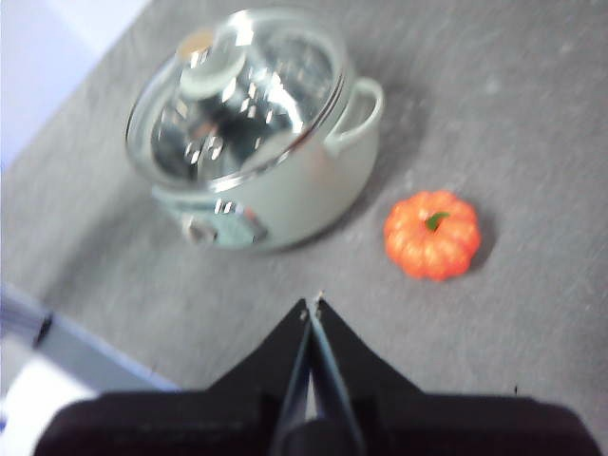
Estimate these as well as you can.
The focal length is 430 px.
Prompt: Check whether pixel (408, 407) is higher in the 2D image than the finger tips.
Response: No.

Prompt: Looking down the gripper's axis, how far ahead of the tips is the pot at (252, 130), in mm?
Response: About 434 mm.

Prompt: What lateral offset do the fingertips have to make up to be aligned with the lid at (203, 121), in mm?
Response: Left: 130 mm.

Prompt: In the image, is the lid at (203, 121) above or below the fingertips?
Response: Above.

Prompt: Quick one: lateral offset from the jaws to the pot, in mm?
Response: Left: 74 mm.

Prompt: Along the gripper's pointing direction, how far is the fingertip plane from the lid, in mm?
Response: About 416 mm.

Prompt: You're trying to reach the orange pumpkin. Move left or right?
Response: Right.

